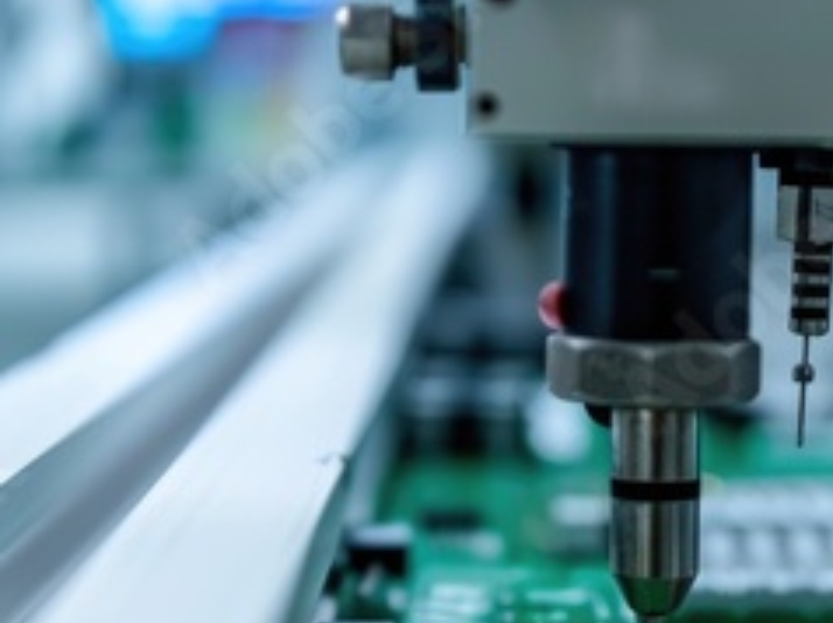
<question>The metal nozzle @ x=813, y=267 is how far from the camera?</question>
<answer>59cm</answer>
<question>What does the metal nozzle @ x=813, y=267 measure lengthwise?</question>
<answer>4cm</answer>
